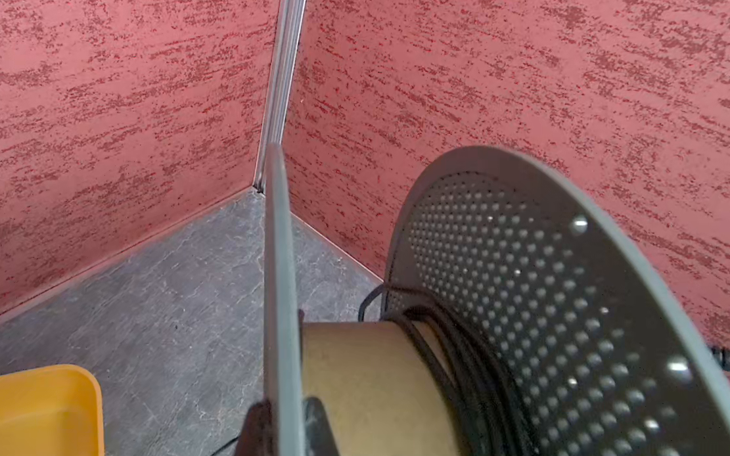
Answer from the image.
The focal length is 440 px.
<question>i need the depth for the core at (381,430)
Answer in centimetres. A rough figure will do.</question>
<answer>Maybe 12 centimetres.</answer>
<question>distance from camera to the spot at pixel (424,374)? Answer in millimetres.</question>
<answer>Looks like 132 millimetres.</answer>
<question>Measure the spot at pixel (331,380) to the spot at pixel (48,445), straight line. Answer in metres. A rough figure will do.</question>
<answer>They're about 0.53 metres apart.</answer>
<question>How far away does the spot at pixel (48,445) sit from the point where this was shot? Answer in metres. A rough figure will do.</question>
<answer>0.48 metres, roughly.</answer>
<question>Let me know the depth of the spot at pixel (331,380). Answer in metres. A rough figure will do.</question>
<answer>It's about 0.12 metres away.</answer>
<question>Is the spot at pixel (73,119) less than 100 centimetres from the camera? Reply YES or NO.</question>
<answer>YES</answer>
